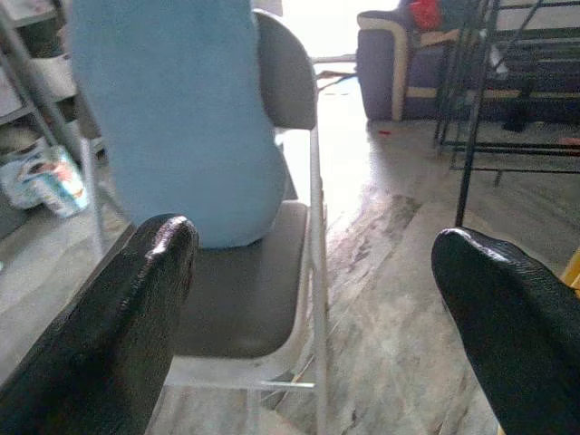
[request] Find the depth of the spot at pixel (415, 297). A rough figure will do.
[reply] Roughly 100 centimeters.
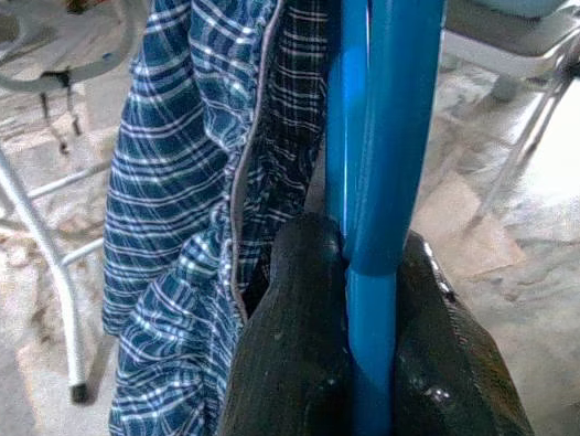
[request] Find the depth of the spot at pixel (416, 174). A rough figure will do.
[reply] Roughly 6 centimeters.
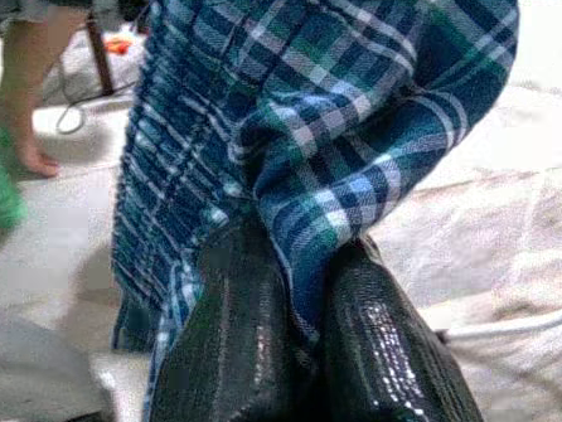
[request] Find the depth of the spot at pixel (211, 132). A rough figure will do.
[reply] Roughly 11 centimeters.
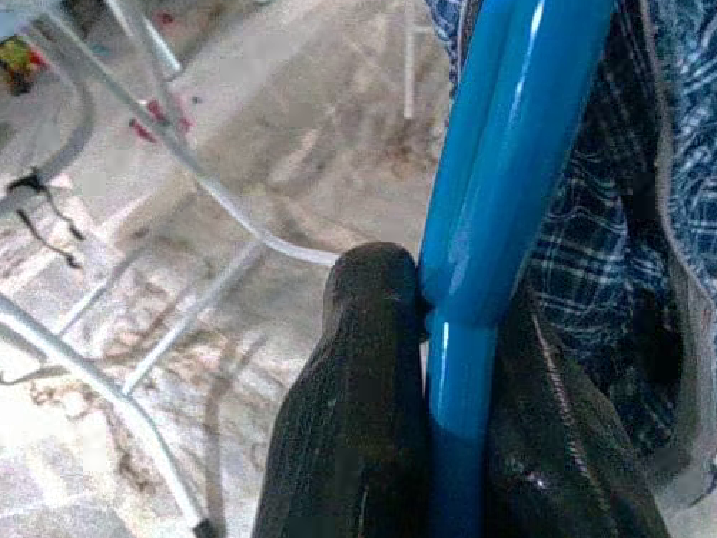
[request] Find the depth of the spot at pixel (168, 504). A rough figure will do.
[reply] Roughly 91 centimeters.
